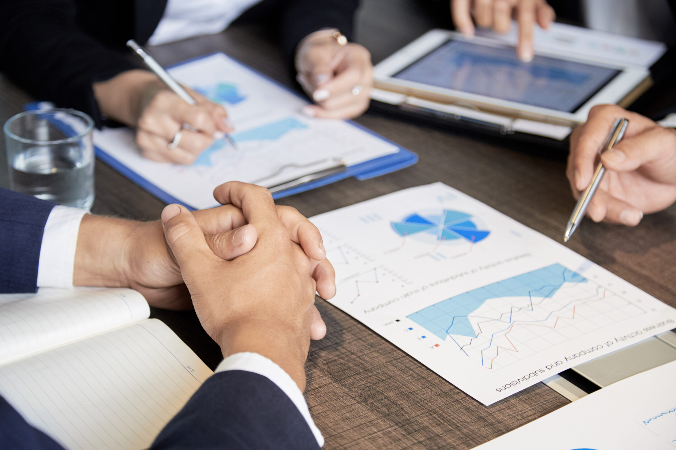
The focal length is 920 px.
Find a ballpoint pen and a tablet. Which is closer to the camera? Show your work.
Ballpoint pen: at (595, 178), depth ≈ 78.4 cm
Tablet: at (504, 78), depth ≈ 100.6 cm
Depths: 78.4 < 100.6
Answer: ballpoint pen
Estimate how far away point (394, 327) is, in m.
0.689
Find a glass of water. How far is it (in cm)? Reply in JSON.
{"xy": [52, 155], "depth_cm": 78.8}
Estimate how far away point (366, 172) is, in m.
0.872
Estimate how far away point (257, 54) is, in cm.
109.5
